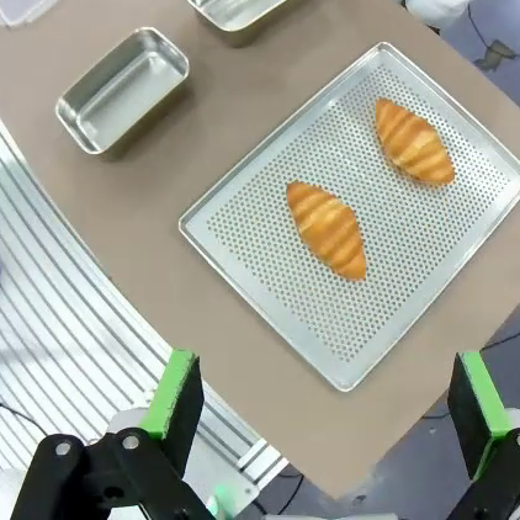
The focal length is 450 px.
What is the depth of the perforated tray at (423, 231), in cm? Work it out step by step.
Actual span ≈ 31.0 cm
Edges: (278, 127), (441, 290)
Span in pixels = √((441 - 278)² + (290 - 127)²) = 231 px
Depth = focal length · actual span / span in pixels = 450 · 31.0 / 231 = 60.4 cm
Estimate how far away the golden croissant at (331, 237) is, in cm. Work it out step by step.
Actual span ≈ 12.2 cm
Edges: (312, 185), (347, 277)
Span in pixels = √((347 - 312)² + (277 - 185)²) = 98 px
Depth = focal length · actual span / span in pixels = 450 · 12.2 / 98 = 56.0 cm
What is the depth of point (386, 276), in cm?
57.0
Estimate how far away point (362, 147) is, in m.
0.603
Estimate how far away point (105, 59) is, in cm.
55.0
